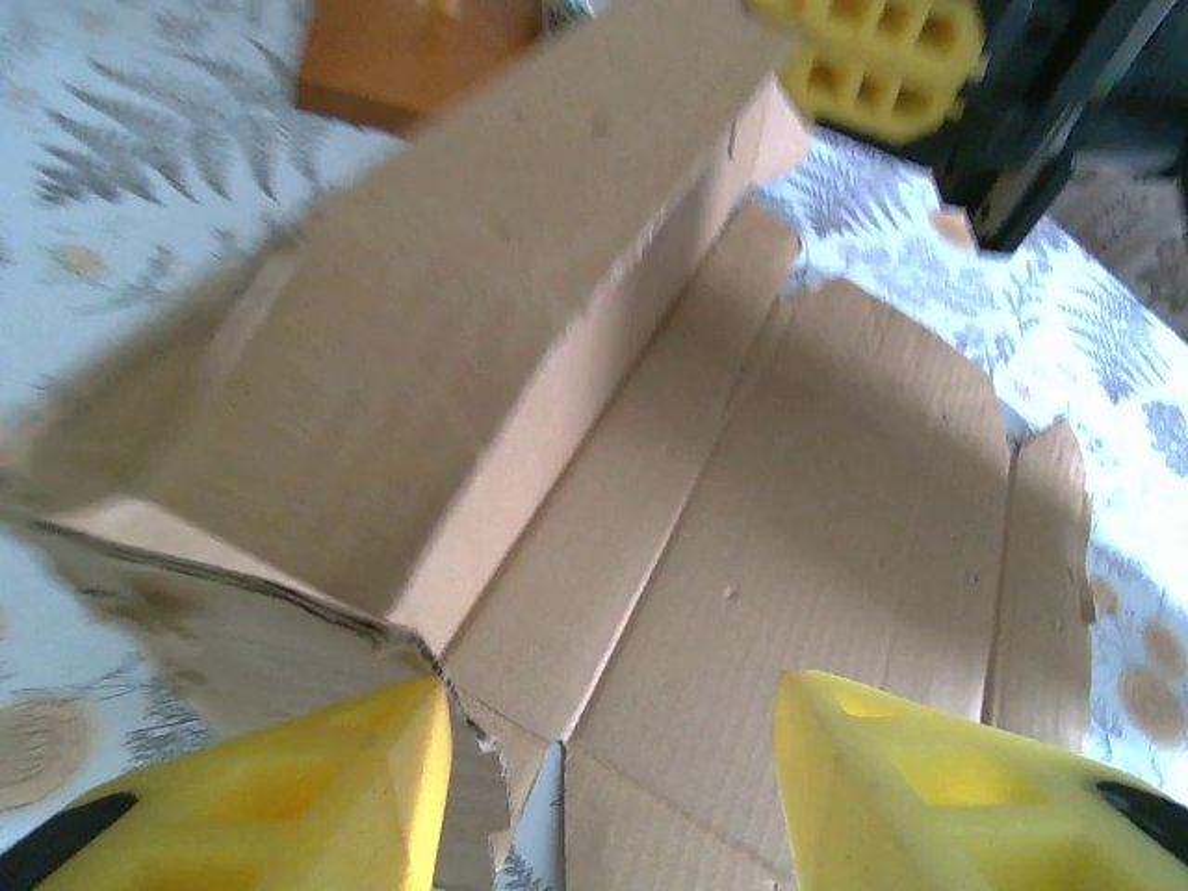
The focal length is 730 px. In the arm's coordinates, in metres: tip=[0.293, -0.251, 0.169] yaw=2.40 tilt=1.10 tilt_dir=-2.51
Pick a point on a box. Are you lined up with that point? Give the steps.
Box: at (448, 435)
Where the gripper would land, going straight down: (432, 846)
Gap right in the picture ≈ -0.027 m, after correcting for the viewing angle (in raw pixels, the point is right of the landing spot)
Gap up in the picture ≈ 0.031 m
Picture right, in the arm's axes = (cos(yaw), sin(yaw)) = (cos(2.40), sin(2.40)) = (-0.737, 0.675)
Picture up, in the arm's axes = (-sin(yaw), cos(yaw)) = (-0.675, -0.737)
Move = gap right * picture right + gap up * picture up = -0.027 * (-0.737, 0.675) + 0.031 * (-0.675, -0.737) = (-0.001, -0.041) m
Target = tip + move = (0.293, -0.251) + (-0.001, -0.041) = (0.292, -0.292) m
Distance to move = sqrt((-0.001)^2 + (-0.041)^2) = 0.041 m
Lined up (within 0.02 m)? 0.041 >= 0.02, so no
